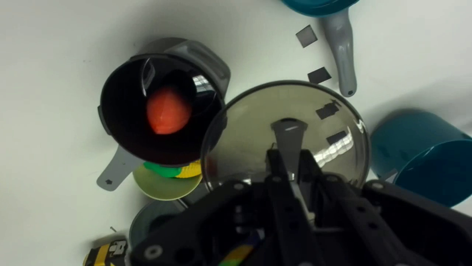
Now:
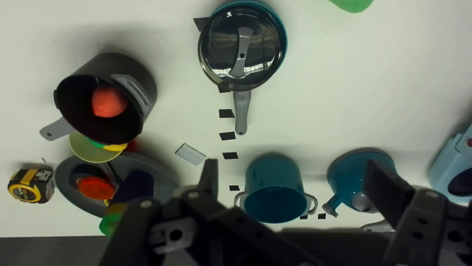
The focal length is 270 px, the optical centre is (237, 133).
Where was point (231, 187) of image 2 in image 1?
hidden
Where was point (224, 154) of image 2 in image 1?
[329, 140]
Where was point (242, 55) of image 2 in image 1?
out of view
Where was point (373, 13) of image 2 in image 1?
out of view
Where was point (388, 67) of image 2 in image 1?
out of view
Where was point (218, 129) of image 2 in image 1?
[312, 105]
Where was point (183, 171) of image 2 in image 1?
hidden
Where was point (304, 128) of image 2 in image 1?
[435, 56]
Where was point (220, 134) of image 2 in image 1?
[317, 112]
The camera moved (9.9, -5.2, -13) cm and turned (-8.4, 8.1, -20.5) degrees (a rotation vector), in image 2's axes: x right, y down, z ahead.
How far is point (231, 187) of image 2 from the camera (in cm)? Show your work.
Same point in image 1: hidden, so can't triangulate
Depth ≈ 58.6 cm
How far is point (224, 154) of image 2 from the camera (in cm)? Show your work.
Same point in image 1: (329, 140)
Lens distortion: small
Without the rotation = (329, 140) rotated by (8.4, -8.1, 20.5) degrees = (288, 126)
Disparity in x = 288 - 224 = 64 px
Pixels from centre = 288 - 237 = 51 px
Depth = (focal length × move right - pixels from centre × move ahead) / disparity = (270 × 9.9 - 51 × (-13)) / 64 = (2673 - (-663)) / 64 = 3336 / 64 = 52.1 cm
